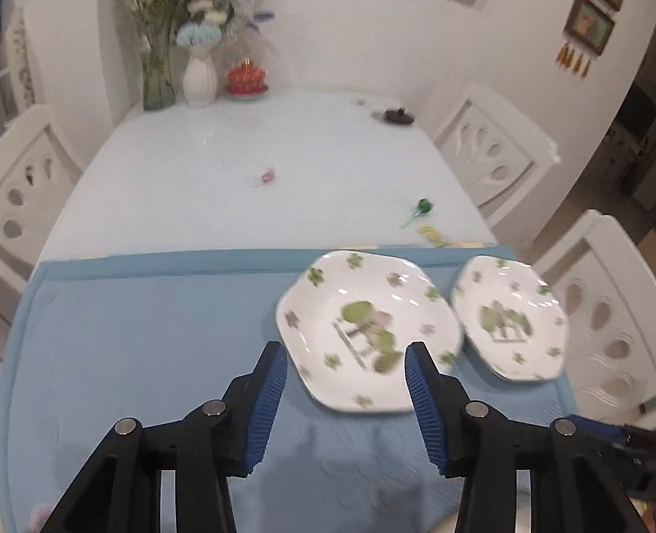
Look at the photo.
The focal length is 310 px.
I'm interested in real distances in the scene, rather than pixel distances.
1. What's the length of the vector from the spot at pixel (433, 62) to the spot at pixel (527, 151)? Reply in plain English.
Going straight from the spot at pixel (433, 62) to the spot at pixel (527, 151) covers 44.6 centimetres.
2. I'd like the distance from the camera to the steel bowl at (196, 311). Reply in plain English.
I can't answer that: there isn't a steel bowl in the photo.
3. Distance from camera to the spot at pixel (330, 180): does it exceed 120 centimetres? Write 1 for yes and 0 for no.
0
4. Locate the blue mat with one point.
(145, 337)
